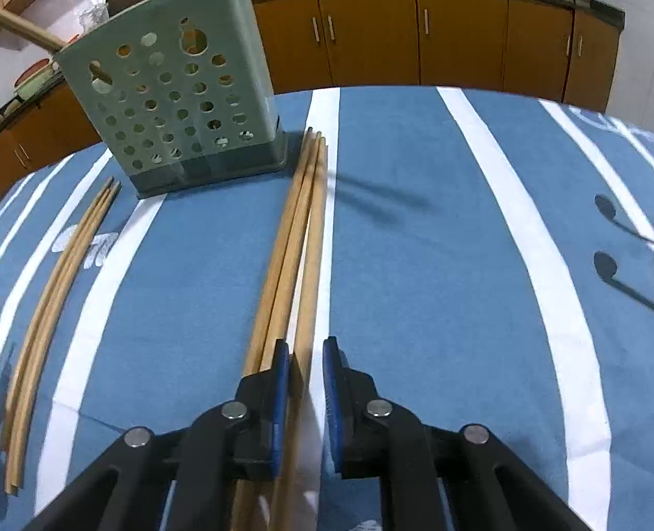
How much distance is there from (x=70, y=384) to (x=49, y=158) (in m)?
1.802

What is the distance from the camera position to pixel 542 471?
0.084 m

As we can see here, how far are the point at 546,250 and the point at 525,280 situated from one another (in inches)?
1.16

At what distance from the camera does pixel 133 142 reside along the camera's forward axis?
0.608 feet

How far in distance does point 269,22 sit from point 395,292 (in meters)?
1.271

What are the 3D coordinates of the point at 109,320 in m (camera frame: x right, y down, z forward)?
(-0.128, 0.032, 0.153)

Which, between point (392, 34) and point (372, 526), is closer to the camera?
point (372, 526)

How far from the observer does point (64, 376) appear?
5.18 inches

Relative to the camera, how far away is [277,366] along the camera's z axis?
0.100m

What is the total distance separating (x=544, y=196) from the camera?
6.92 inches

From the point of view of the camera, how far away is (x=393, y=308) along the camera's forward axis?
141 millimetres

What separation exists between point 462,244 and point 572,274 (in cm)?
7.0

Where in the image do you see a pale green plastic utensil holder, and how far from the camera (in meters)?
(176, 106), 0.168 meters

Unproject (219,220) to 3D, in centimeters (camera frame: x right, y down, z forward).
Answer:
(-6.8, -2.9, 19.2)

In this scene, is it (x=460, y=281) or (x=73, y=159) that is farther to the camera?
(x=73, y=159)

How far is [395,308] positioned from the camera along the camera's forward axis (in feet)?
0.462

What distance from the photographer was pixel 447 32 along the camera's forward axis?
96.4 cm

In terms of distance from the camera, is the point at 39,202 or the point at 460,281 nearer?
the point at 460,281
